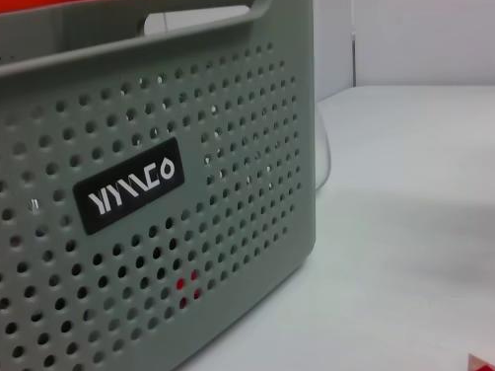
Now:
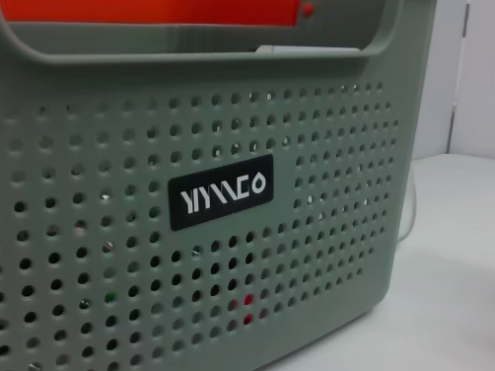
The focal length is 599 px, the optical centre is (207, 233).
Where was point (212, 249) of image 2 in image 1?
[133, 243]
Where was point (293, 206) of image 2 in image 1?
[206, 183]
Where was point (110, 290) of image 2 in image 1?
[35, 309]
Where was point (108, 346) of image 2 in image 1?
[46, 364]
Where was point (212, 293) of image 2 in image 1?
[142, 286]
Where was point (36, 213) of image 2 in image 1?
out of view
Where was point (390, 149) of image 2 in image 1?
[292, 106]
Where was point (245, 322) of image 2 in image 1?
[181, 306]
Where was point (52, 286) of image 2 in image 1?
out of view
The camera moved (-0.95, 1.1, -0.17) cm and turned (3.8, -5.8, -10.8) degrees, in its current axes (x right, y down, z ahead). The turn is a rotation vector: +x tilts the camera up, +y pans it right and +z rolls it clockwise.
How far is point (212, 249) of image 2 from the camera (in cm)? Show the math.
Match in image 1: (133, 243)
Lens distortion: small
With the camera's turn undone = (133, 243) rotated by (-3.8, 5.8, 10.8) degrees = (189, 274)
Parallax in y = 274 − 249 = 25 px
Pixels from centre = 274 − 233 = 41 px
Depth = (focal length × move down − pixels from centre × move ahead) / parallax = (599 × 1.1 − 41 × (-0.17)) / 25 = (658.9 − (-6.97)) / 25 = 665.87 / 25 = 26.6 cm
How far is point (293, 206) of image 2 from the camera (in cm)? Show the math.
Match in image 1: (206, 183)
Lens distortion: small
With the camera's turn undone = (206, 183) rotated by (-3.8, 5.8, 10.8) degrees = (272, 229)
Parallax in y = 229 − 206 = 23 px
Pixels from centre = 229 − 233 = -4 px
Depth = (focal length × move down − pixels from centre × move ahead) / parallax = (599 × 1.1 − (-4) × (-0.17)) / 23 = (658.9 − 0.68) / 23 = 658.22 / 23 = 28.6 cm
